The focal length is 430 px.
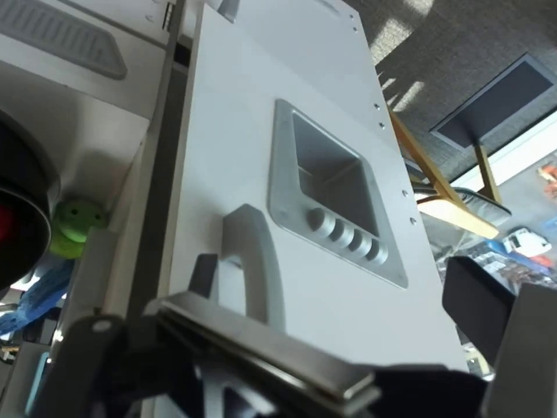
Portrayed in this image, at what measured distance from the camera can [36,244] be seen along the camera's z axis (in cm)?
32.5

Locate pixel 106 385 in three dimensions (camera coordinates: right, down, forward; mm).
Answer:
(-38, 39, 91)

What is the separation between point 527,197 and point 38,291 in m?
2.201

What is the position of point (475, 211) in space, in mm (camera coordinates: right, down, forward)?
(728, 10, 1628)

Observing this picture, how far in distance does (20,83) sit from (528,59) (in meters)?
1.783

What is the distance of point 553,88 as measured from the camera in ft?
5.622

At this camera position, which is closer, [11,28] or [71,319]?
[71,319]

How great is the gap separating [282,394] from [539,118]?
6.794ft

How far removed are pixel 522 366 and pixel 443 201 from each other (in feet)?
4.967

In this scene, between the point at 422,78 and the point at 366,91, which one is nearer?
the point at 366,91

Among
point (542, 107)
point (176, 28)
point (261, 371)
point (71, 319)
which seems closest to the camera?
point (261, 371)

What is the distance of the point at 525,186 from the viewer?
2020mm

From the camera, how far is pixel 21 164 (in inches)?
10.72

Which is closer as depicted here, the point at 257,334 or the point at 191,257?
the point at 257,334

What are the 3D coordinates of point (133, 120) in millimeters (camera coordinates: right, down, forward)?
(-99, -60, 286)

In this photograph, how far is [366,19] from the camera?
1467 millimetres

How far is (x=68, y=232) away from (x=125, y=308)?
0.147 m

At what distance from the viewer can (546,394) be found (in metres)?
0.084

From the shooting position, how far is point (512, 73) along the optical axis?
165.1 centimetres

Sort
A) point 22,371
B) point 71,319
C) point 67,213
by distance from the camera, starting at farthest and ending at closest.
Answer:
point 22,371, point 67,213, point 71,319

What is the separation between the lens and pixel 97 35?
30.4 centimetres

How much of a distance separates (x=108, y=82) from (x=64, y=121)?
4.0 cm

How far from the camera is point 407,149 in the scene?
1649 millimetres
